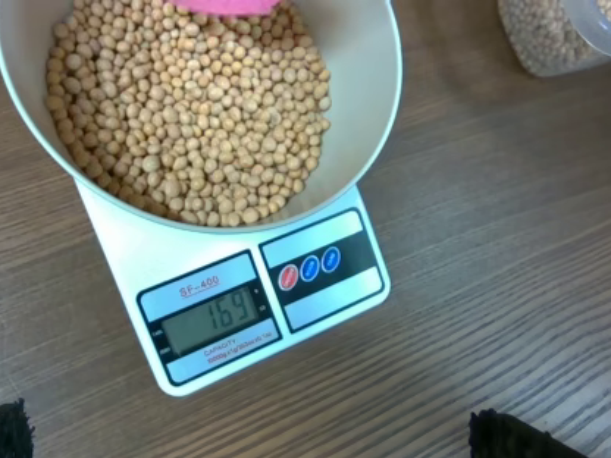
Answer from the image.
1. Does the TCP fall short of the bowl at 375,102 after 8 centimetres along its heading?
yes
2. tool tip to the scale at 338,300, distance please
approximately 19.7 centimetres
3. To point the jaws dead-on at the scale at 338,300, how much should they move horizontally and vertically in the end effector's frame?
4.6 centimetres to the right; 7.3 centimetres down
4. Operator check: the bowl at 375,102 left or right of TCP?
right
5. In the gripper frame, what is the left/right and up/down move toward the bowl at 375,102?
5.3 centimetres to the right; 4.3 centimetres up
